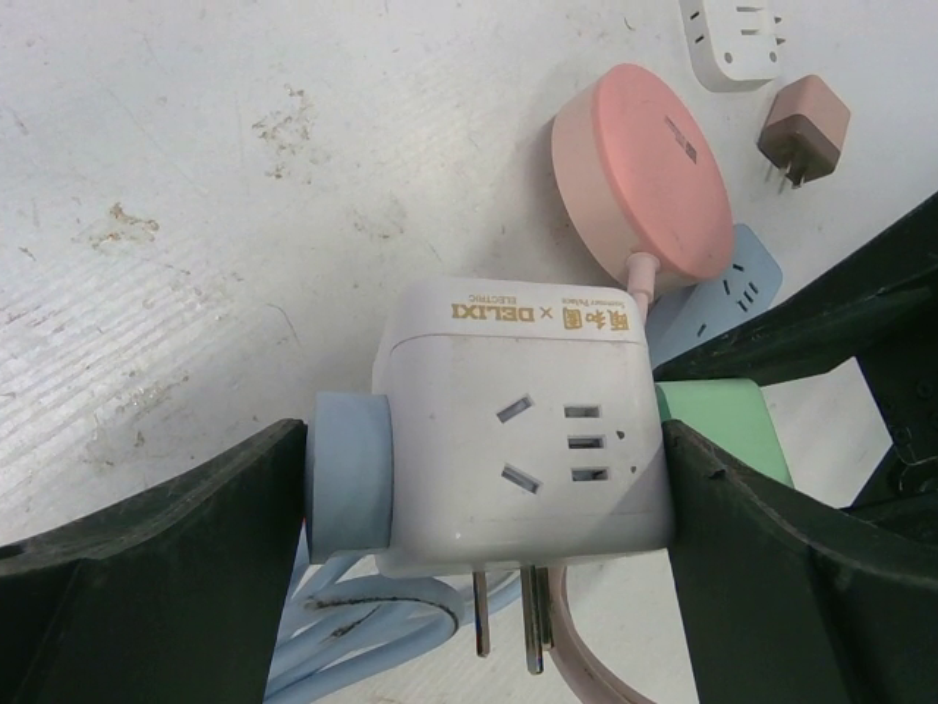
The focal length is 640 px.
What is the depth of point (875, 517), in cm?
15.0
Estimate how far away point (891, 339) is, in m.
0.19
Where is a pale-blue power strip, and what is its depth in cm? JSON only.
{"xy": [704, 308], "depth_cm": 31.3}
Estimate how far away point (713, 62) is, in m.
0.34
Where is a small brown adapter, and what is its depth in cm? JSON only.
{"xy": [808, 118], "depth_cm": 35.0}
